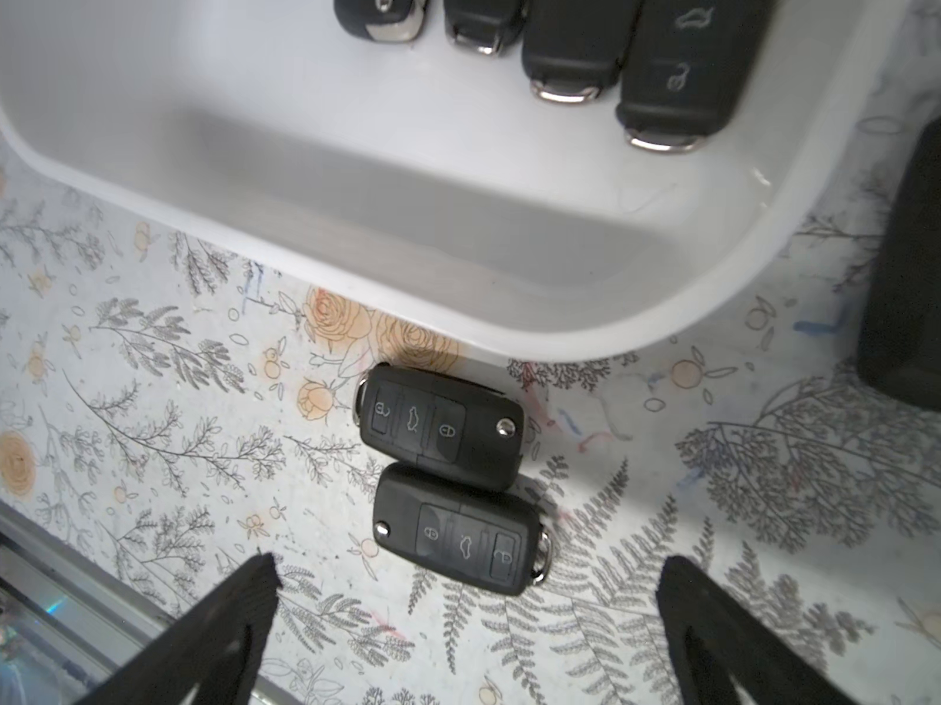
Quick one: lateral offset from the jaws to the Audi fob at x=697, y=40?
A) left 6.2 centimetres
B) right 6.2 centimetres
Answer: B)
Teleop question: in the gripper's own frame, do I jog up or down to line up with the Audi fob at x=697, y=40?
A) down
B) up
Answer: B)
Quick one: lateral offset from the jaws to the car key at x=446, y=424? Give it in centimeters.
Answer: left 0.8 centimetres
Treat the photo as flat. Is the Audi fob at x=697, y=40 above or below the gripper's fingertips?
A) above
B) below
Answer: A)
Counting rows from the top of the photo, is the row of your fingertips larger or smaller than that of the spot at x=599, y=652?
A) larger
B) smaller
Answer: B)
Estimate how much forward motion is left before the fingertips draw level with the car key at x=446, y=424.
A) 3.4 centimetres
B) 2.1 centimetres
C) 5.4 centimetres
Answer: C)
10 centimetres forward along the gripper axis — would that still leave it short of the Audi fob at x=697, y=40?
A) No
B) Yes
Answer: A)
